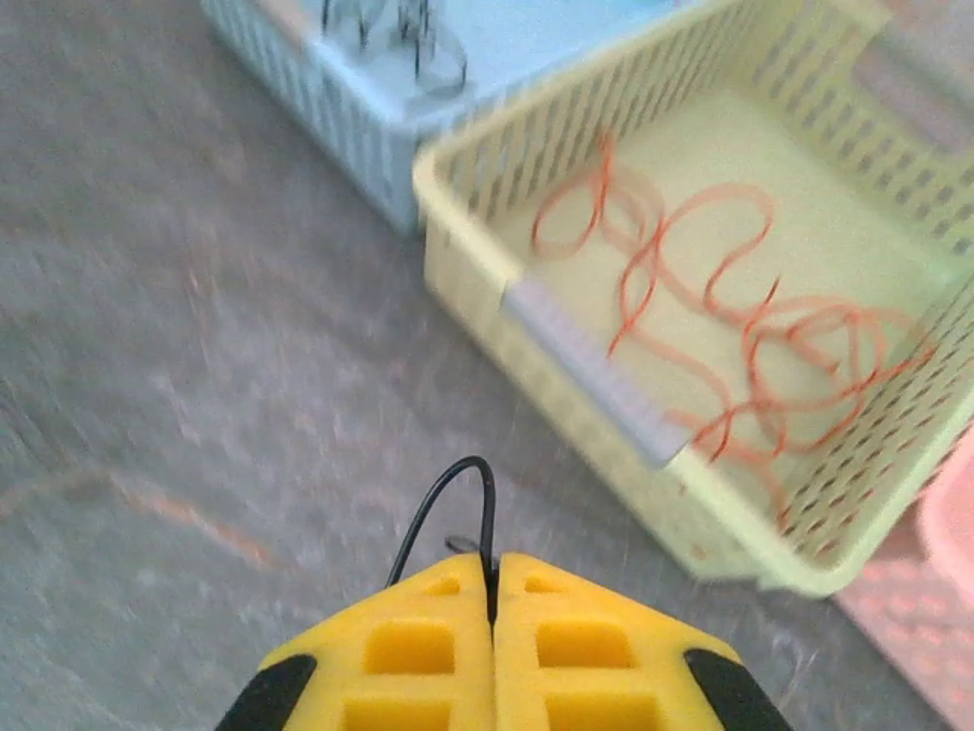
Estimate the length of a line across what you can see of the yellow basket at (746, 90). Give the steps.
Actual size: about 21.2 cm
Edges: (582, 65), (939, 457)
Size in the image = sqrt((939 - 582)^2 + (457 - 65)^2) = 530 px
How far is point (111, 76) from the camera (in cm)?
31.6
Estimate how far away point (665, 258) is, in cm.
32.9
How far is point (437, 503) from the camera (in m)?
0.254
